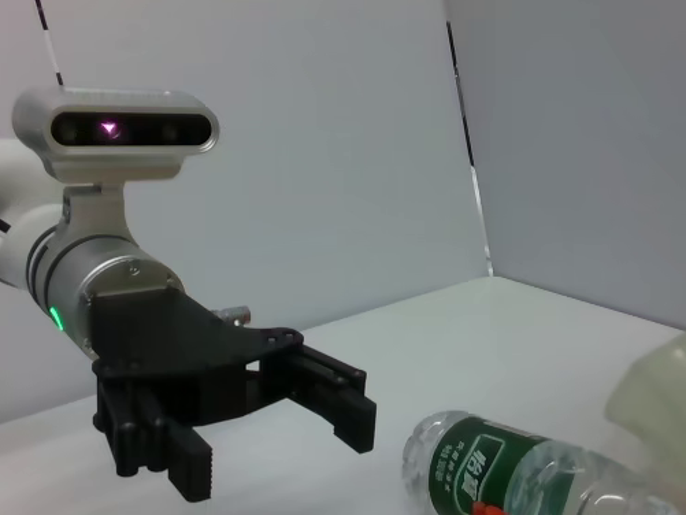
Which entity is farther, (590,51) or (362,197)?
(362,197)

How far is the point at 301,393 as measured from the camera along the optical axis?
365mm

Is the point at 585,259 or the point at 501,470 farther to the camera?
the point at 585,259

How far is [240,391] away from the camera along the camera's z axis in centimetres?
34.1

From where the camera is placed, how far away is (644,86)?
0.649m

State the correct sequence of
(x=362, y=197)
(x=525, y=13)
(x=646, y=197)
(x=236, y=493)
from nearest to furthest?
(x=236, y=493) → (x=646, y=197) → (x=525, y=13) → (x=362, y=197)

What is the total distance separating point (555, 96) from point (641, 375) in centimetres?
35.2

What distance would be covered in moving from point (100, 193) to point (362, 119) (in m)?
0.507

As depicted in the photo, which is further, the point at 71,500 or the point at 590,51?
the point at 590,51

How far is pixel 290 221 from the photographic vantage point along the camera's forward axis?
88.5cm

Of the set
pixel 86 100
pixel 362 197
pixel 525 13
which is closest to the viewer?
pixel 86 100

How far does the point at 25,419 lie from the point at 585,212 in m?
0.562

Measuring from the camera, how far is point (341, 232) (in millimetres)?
904

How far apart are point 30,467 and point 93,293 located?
353 mm

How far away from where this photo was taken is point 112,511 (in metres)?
0.574

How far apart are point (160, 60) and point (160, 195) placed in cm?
13.2

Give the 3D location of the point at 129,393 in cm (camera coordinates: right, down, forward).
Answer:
(-8.2, 5.2, 32.0)

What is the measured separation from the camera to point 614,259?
2.443 ft

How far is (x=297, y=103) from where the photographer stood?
0.866 meters

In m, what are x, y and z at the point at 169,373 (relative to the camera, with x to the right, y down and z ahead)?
(-0.068, 0.045, 0.324)

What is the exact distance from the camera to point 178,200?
2.778 ft

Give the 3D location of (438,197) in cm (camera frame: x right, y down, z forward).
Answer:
(10.8, -6.7, 93.1)
